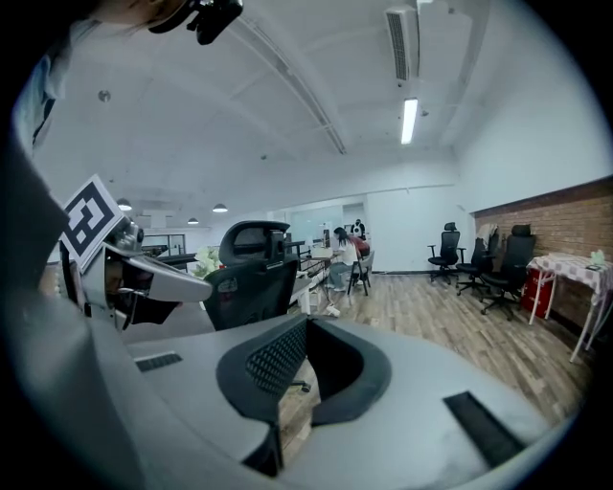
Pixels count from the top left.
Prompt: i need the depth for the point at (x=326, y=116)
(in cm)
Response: Around 221.2 centimeters

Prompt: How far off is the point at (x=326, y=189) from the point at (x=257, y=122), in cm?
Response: Around 242.3 centimeters

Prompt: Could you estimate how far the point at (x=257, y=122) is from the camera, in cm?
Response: Around 235.6 centimeters

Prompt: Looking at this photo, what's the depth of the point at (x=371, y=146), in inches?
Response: Around 127.7 inches

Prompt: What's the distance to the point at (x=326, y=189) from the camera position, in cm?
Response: Around 393.5 centimeters

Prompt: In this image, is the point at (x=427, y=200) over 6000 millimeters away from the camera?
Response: No

